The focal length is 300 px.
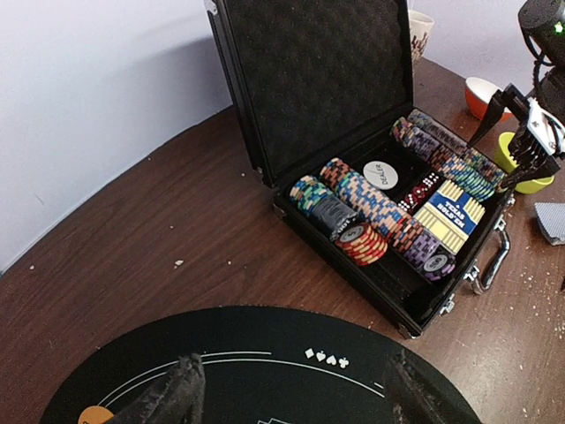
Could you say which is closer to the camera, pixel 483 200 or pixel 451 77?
pixel 483 200

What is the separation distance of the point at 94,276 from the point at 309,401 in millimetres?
262

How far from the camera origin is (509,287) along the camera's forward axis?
290 millimetres

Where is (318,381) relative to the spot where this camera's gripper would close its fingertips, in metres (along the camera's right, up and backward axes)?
(0.023, -0.089, -0.142)

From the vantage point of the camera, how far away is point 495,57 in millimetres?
538

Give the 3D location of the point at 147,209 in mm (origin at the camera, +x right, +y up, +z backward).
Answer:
(-175, 13, -335)

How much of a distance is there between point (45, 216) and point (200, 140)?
251 millimetres

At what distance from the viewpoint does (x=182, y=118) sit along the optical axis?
40.9 centimetres

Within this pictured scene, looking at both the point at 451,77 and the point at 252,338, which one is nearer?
the point at 252,338

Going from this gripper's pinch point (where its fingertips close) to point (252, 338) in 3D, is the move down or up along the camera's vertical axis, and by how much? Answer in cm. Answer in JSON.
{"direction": "down", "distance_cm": 5.5}

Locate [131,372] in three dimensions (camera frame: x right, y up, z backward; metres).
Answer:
(-0.150, -0.142, -0.226)

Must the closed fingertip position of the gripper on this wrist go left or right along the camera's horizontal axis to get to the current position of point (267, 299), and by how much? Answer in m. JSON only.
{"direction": "left", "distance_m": 0.024}

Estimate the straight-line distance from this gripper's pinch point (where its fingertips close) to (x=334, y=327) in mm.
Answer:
182

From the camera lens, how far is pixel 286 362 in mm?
244

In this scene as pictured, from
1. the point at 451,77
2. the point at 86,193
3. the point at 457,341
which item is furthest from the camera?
the point at 451,77

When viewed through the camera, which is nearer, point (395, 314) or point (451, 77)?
point (395, 314)

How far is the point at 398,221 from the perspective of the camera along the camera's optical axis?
0.934 ft

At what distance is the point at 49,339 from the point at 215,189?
0.270 metres

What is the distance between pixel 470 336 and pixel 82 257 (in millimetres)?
447

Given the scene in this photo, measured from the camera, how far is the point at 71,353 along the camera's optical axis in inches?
9.01

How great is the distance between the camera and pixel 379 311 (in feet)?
0.898

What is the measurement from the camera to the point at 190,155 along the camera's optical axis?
0.389 meters

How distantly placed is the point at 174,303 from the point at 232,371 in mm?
89

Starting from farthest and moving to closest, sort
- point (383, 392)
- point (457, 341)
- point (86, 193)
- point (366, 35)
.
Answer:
1. point (86, 193)
2. point (366, 35)
3. point (457, 341)
4. point (383, 392)

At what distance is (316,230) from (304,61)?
175mm

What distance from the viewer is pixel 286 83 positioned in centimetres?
27.7

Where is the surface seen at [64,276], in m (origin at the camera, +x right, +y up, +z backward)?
(-0.269, -0.065, -0.277)
